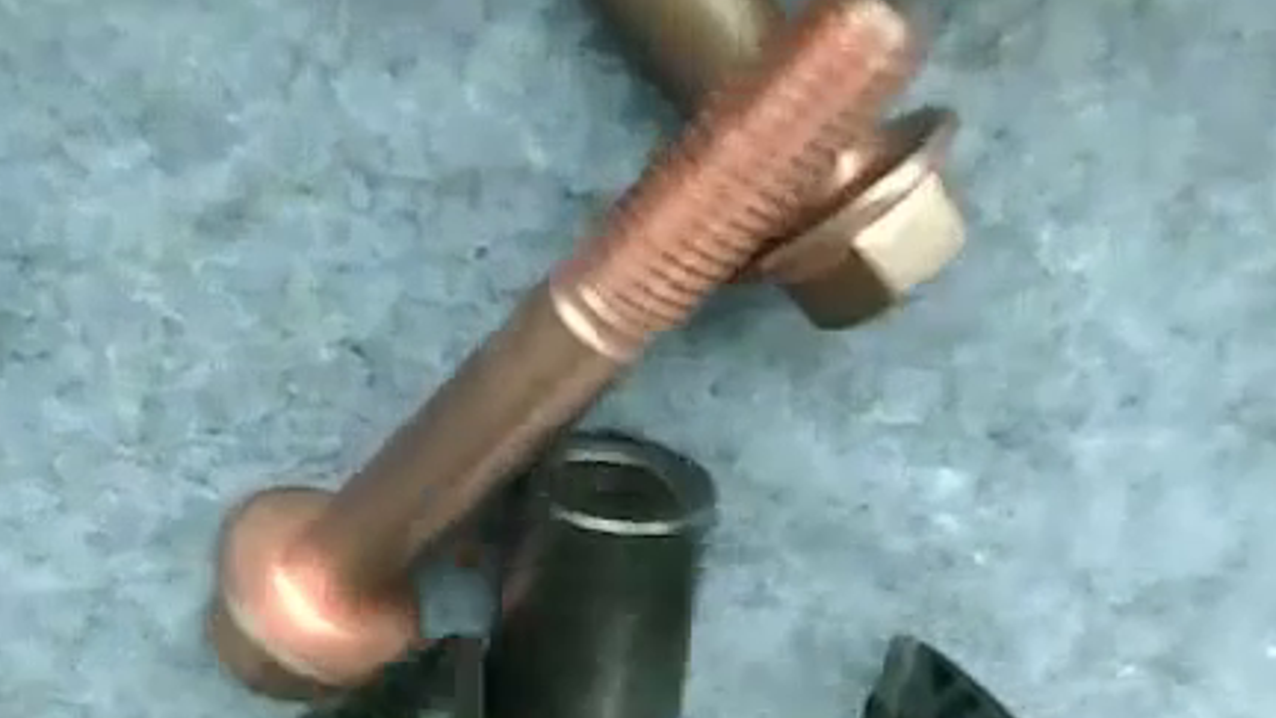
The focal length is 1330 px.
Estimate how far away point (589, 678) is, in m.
0.110
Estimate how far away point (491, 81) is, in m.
0.108
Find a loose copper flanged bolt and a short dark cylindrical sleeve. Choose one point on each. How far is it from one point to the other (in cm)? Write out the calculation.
Loose copper flanged bolt: at (580, 350), depth ≈ 9.9 cm
Short dark cylindrical sleeve: at (592, 651), depth ≈ 11.0 cm
Gap in the image plane ≈ 2.4 cm
Depth gap = 11.0 − 9.9 = 1.1 cm
Total distance = √(gap in the image plane² + depth gap²) = √(2.4² + 1.1²) = 2.6 cm
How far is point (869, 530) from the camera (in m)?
0.122
